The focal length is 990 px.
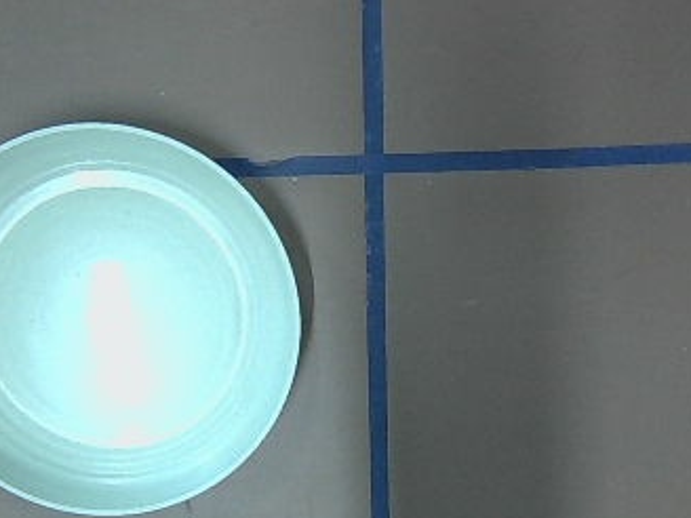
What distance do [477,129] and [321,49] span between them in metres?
0.088

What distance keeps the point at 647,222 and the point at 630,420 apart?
10.6cm

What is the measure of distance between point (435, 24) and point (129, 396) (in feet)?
0.804

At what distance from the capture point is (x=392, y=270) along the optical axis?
0.512m

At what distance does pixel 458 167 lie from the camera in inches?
19.99

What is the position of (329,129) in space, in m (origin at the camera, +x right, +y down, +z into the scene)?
(-0.008, -0.065, 0.504)

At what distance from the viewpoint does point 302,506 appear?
0.525m

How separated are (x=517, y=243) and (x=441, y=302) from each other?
0.163 ft

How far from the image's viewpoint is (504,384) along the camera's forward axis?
520 millimetres

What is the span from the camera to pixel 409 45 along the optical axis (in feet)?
1.642

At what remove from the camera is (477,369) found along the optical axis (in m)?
0.519

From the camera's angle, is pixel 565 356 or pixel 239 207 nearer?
pixel 239 207

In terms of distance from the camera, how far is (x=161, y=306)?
1.658 ft

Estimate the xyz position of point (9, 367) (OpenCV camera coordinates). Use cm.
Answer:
(-17.3, 5.6, 50.5)

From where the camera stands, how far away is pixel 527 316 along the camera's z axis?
1.695ft

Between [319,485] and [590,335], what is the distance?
0.165 m

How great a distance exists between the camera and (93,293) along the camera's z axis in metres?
0.504

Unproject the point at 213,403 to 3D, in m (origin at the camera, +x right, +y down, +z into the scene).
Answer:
(-0.068, 0.075, 0.508)

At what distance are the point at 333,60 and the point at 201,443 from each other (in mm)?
207
